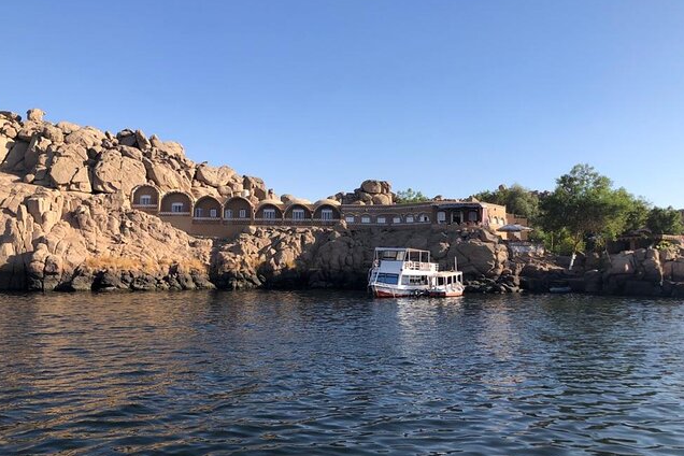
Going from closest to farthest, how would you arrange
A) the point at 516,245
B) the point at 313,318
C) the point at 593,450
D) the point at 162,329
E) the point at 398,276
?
the point at 593,450 < the point at 162,329 < the point at 313,318 < the point at 398,276 < the point at 516,245

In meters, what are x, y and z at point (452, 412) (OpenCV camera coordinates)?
(3.52, 5.90, 17.90)

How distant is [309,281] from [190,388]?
56.3 m

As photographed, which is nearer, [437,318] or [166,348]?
[166,348]

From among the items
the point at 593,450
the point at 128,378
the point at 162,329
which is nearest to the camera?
the point at 593,450

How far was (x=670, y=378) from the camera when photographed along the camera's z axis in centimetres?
2335

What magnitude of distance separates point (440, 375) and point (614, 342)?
1491 centimetres

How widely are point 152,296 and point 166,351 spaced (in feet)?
108

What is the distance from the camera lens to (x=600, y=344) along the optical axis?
3169 cm

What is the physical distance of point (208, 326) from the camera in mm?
36538

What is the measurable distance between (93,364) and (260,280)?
50.7m

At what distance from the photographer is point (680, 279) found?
2708 inches

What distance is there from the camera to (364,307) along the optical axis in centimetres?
5187

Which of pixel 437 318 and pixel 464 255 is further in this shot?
pixel 464 255

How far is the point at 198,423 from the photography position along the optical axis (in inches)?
647

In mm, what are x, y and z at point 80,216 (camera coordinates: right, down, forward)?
(-33001, -1411, 70594)

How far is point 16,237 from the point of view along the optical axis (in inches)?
2597

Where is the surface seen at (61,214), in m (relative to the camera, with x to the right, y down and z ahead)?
(-35.68, -1.70, 71.35)

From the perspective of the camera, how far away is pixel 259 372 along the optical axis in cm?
2324

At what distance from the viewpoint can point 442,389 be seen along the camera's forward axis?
2089 centimetres

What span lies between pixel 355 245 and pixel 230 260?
1752 cm

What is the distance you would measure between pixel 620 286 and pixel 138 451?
6863cm

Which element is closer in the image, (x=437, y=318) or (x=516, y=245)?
(x=437, y=318)
